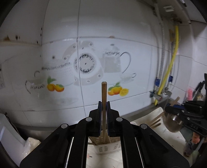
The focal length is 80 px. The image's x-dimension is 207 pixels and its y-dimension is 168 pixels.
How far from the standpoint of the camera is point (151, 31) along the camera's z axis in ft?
0.92

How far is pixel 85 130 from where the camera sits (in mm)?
62

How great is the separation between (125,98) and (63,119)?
0.979ft

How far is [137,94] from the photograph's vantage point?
375 mm

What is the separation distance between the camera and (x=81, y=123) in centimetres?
7.1

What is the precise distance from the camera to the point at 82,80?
0.870ft

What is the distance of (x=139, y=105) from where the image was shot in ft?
1.36

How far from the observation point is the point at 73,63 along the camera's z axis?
236 millimetres

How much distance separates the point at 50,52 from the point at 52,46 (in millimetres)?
21

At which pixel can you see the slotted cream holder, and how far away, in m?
(106, 148), 0.240 m

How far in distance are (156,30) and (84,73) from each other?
43.2 centimetres

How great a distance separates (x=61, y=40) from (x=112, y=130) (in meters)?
0.26

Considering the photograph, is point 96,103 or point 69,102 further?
point 96,103

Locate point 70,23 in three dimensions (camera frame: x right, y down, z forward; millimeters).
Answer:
(-108, -193, 183)

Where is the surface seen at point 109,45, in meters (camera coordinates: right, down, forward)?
(0.017, -0.131, 0.251)

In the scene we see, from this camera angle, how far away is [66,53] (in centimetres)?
21.6

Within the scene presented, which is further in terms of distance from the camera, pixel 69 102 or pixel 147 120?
pixel 147 120

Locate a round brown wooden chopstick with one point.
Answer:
[104, 93]

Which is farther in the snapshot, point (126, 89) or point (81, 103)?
point (126, 89)
